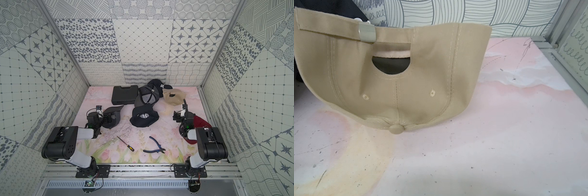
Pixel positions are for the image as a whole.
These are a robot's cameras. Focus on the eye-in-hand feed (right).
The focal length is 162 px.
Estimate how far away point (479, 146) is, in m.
0.20
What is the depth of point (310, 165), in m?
0.19
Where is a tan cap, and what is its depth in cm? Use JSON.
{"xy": [388, 78], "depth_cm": 23.9}
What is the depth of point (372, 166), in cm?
18.8
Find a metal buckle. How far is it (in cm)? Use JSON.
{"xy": [367, 33], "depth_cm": 19.8}
